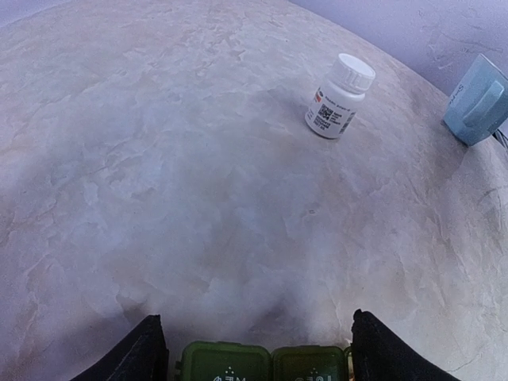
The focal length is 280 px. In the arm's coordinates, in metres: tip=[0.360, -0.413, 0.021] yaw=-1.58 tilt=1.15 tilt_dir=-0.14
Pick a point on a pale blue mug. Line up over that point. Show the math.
Pale blue mug: pixel (477, 110)
Going straight down, the gripper lands at: (247, 336)
Offset right in the image ≈ 0.269 m
Offset up in the image ≈ 0.212 m
Image right, in the arm's axes = (cos(yaw), sin(yaw)) = (cos(-1.58), sin(-1.58)) = (-0.009, -1.000)
Image up, in the arm's axes = (-sin(yaw), cos(yaw)) = (1.000, -0.009)
Move = offset right × image right + offset up × image up = 0.269 × (-0.009, -1.000) + 0.212 × (1.000, -0.009) = (0.210, -0.271) m
Target = tip + move = (0.360, -0.413) + (0.210, -0.271) = (0.570, -0.684) m
Distance to move = √(0.210² + (-0.271)²) = 0.343 m
Lined up before the move (within 0.02 m)? 0.343 ≥ 0.02, so no
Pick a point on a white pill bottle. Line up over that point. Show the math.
White pill bottle: pixel (339, 97)
Going straight down, the gripper lands at: (247, 336)
Offset right in the image ≈ 0.053 m
Offset up in the image ≈ 0.139 m
Image right, in the arm's axes = (cos(yaw), sin(yaw)) = (cos(-1.58), sin(-1.58)) = (-0.009, -1.000)
Image up, in the arm's axes = (-sin(yaw), cos(yaw)) = (1.000, -0.009)
Move = offset right × image right + offset up × image up = 0.053 × (-0.009, -1.000) + 0.139 × (1.000, -0.009) = (0.139, -0.054) m
Target = tip + move = (0.360, -0.413) + (0.139, -0.054) = (0.499, -0.467) m
Distance to move = √(0.139² + (-0.054)²) = 0.149 m
Lined up before the move (within 0.02 m)? 0.149 ≥ 0.02, so no
